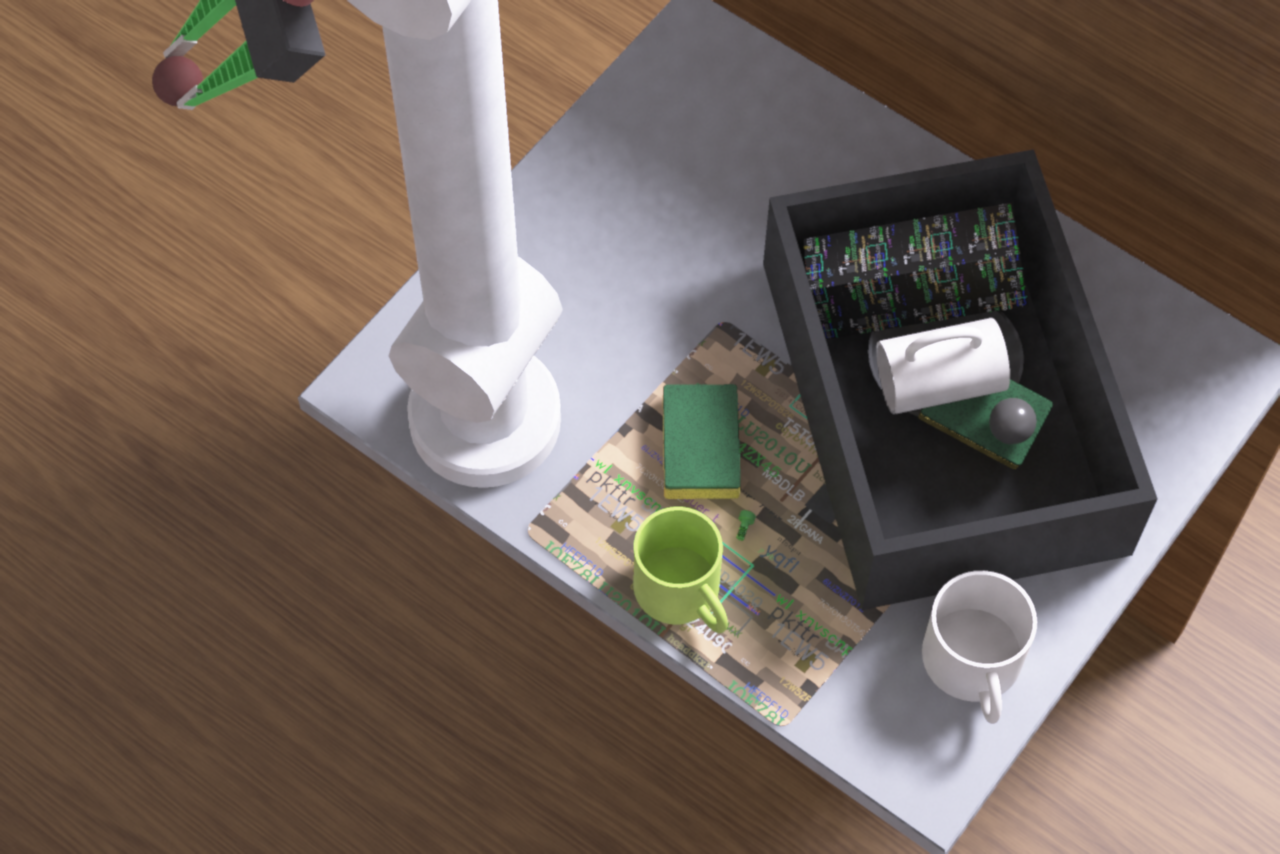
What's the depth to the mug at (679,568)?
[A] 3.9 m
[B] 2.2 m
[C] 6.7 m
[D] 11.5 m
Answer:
B
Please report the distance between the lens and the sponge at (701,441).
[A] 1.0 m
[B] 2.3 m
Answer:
B
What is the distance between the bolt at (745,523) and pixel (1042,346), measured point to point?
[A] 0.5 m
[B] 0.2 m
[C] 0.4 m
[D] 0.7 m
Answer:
C
